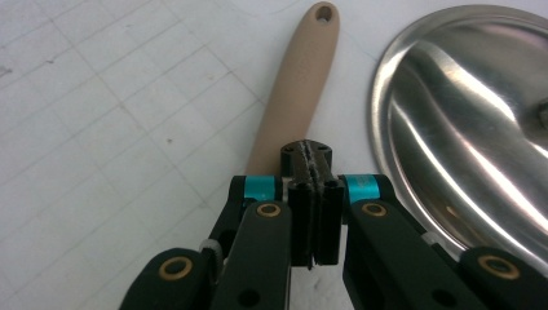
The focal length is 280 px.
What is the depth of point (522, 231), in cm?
11.5
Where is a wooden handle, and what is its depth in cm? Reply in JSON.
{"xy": [305, 67], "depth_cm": 12.5}
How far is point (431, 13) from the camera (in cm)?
15.0
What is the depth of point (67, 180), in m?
0.114
